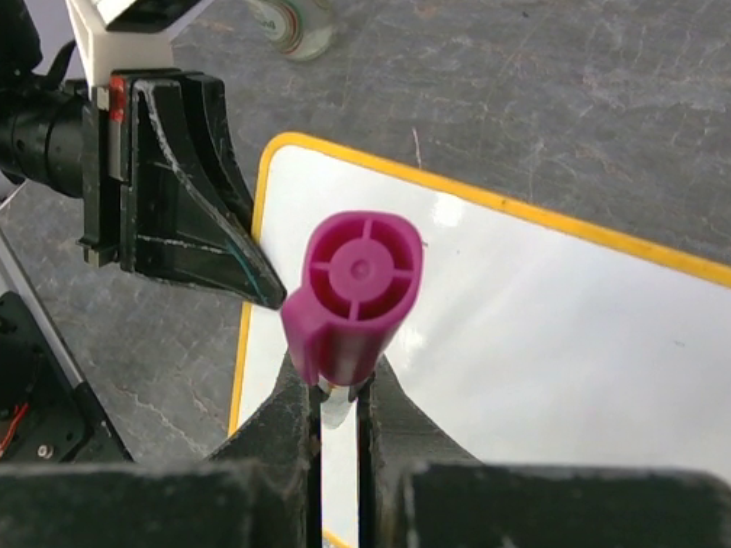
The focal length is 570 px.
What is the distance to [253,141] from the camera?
1.698 ft

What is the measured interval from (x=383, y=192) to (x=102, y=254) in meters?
0.14

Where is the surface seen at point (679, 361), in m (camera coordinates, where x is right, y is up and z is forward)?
(0.110, -0.031, 0.199)

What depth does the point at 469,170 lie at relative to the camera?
1.389ft

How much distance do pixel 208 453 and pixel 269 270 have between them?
0.573 ft

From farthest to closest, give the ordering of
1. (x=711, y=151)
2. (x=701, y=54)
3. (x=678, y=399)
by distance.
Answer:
1. (x=701, y=54)
2. (x=711, y=151)
3. (x=678, y=399)

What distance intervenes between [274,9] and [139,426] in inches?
14.23

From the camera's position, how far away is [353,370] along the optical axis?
91 mm

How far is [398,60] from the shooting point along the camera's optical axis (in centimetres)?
50.1

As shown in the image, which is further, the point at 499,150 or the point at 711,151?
the point at 499,150

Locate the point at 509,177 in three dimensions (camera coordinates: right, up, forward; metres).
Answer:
(0.103, 0.069, 0.409)

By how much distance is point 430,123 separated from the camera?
17.97 inches

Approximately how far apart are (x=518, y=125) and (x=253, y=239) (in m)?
0.24

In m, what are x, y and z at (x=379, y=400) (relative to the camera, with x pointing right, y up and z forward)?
(0.003, -0.024, 0.106)

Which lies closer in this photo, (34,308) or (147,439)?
(147,439)

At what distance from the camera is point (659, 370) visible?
0.20 m

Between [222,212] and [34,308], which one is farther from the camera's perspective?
[34,308]

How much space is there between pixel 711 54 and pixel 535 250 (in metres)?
0.28

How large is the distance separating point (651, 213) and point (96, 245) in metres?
0.33

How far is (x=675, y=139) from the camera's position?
379mm

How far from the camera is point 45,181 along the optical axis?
0.29 metres

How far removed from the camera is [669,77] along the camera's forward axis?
402 mm

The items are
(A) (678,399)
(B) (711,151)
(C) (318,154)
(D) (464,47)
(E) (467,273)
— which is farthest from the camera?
(D) (464,47)
